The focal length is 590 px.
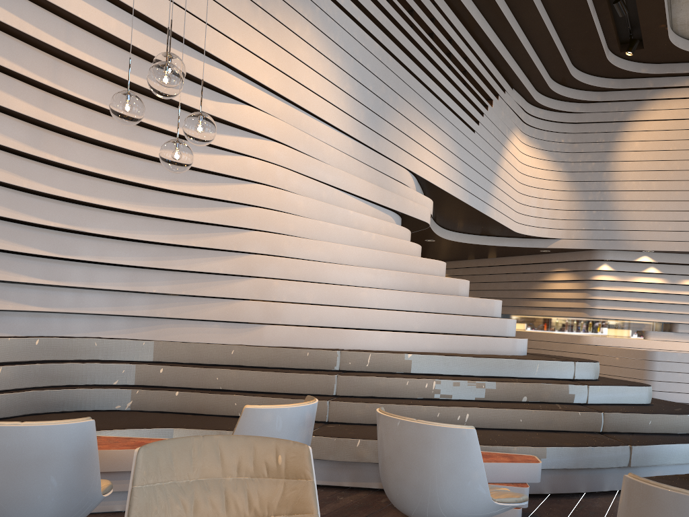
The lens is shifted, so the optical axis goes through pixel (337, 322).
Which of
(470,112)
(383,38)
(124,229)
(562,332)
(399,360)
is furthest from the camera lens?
(562,332)

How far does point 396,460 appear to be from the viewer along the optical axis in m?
2.62

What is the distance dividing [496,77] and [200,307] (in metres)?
7.01

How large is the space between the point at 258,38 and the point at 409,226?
3.50m

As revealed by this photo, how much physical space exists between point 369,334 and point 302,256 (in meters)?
0.85

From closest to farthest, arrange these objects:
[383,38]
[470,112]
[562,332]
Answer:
[383,38], [470,112], [562,332]

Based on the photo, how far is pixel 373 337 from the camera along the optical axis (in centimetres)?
494

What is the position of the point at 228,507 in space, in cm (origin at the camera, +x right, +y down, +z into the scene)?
(-35, 59, 191)

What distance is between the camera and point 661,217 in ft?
34.9

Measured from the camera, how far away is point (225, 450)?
1958 mm

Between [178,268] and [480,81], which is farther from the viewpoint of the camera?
[480,81]

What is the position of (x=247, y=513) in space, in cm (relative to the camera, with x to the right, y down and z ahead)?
(-29, 62, 192)

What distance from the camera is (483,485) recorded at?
2.52 metres

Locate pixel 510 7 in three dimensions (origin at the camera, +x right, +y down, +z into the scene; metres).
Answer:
(2.39, -4.37, 8.21)

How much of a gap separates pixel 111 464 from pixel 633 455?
361cm

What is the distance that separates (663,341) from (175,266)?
1058 centimetres

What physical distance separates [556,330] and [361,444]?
990cm

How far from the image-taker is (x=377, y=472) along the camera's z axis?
4071mm

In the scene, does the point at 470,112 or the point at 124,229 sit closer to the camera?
the point at 124,229

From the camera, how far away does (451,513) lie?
2541mm

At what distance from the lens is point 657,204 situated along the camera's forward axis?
10.6 meters

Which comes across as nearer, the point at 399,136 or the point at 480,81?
the point at 399,136

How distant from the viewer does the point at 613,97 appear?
35.4 ft
